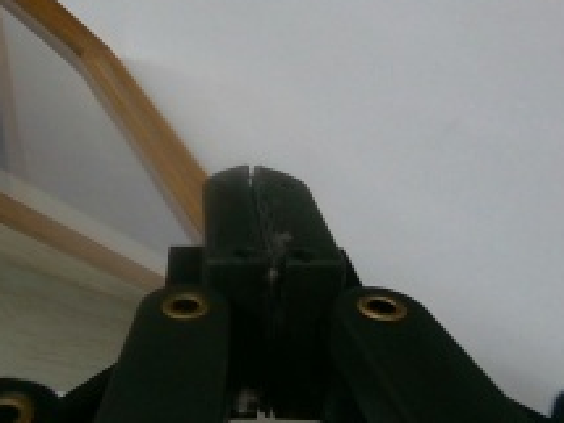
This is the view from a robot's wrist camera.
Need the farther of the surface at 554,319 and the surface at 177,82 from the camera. the surface at 177,82
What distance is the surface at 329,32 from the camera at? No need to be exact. 0.32 meters
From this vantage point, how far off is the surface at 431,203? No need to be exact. 0.24 meters
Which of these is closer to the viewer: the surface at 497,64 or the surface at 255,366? the surface at 255,366
